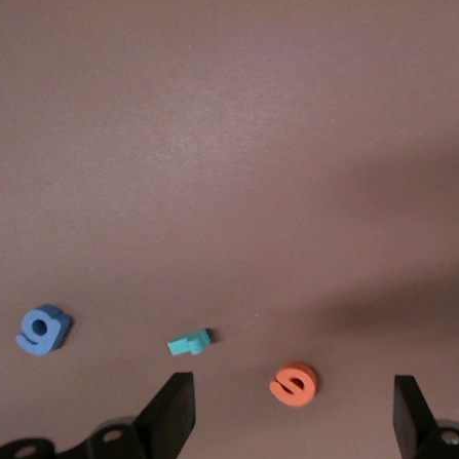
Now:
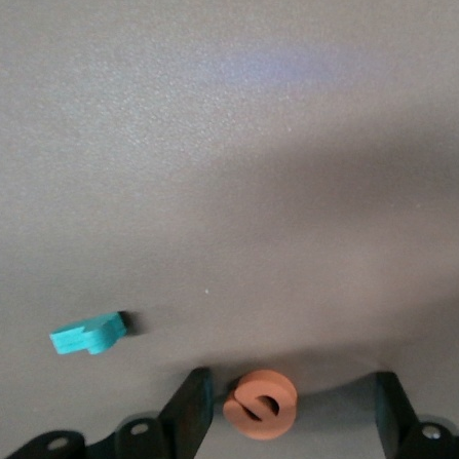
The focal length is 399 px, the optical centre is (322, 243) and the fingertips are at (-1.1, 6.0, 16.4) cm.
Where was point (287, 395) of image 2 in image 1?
[308, 377]
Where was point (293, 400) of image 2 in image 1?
[312, 381]
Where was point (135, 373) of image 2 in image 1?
[217, 365]
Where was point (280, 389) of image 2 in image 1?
[304, 374]
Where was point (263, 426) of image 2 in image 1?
[294, 397]
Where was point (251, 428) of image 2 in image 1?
[286, 398]
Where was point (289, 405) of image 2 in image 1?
[310, 383]
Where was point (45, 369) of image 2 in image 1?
[165, 365]
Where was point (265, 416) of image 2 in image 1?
[295, 391]
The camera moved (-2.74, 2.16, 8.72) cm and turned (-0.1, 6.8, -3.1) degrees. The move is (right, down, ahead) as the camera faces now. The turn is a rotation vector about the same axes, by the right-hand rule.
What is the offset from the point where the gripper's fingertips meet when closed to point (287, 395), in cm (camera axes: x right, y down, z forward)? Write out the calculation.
Same point in image 1: (308, 377)
Lens distortion: small
With the camera's turn undone = (308, 377) rotated by (0.1, -6.8, 3.1) degrees = (253, 376)
Parallax in x = 253 - 287 = -34 px
Pixels from centre = 253 - 322 = -69 px
Depth = (focal length * move right - pixels from centre * move ahead) / parallax = (399 * (-2.74) - (-69) * 8.72) / (-34) = (-1093.26 - (-601.68)) / (-34) = -491.58 / (-34) = 14.5 cm
Right of the camera = (x - centre x) * depth / focal length = (287 - 322) * 14.5 / 399 = -1.3 cm
Down from the camera = (y - centre y) * depth / focal length = (395 - 243) * 14.5 / 399 = 5.5 cm
From the fingertips = (right, down, depth) - fingertips = (-1.3, 5.5, 14.5) - (-1.1, 6.0, 16.4) = (-0.2, -0.5, -1.9) cm
Would closing now pinch that exact spot? yes
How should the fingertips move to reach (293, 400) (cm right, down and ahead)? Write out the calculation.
Same point in image 1: (312, 381)
Lens distortion: small
With the camera's turn undone = (312, 381) rotated by (0.1, -6.8, 3.1) degrees = (257, 380)
Parallax in x = 257 - 293 = -36 px
Pixels from centre = 257 - 322 = -65 px
Depth = (focal length * move right - pixels from centre * move ahead) / parallax = (399 * (-2.74) - (-65) * 8.72) / (-36) = (-1093.26 - (-566.8)) / (-36) = -526.46 / (-36) = 14.6 cm
Right of the camera = (x - centre x) * depth / focal length = (293 - 322) * 14.6 / 399 = -1.1 cm
Down from the camera = (y - centre y) * depth / focal length = (400 - 243) * 14.6 / 399 = 5.7 cm
From the fingertips = (right, down, depth) - fingertips = (-1.1, 5.7, 14.6) - (-1.1, 6.0, 16.4) = (0.0, -0.3, -1.8) cm
Would closing now pinch that exact spot? yes
